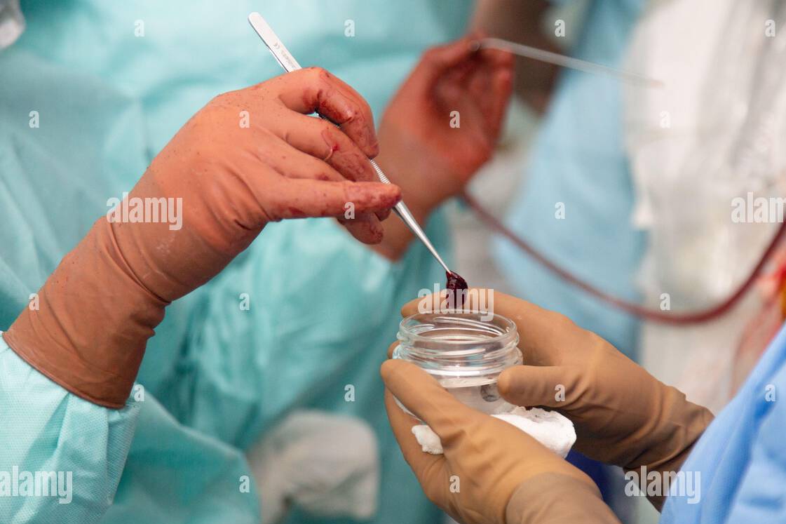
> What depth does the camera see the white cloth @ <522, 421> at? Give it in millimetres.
634
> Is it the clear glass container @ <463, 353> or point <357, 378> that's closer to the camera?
clear glass container @ <463, 353>
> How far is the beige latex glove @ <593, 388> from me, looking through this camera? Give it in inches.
25.8
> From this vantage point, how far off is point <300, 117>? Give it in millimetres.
627
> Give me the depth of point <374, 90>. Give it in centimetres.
92.2
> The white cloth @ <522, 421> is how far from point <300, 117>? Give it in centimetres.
20.5
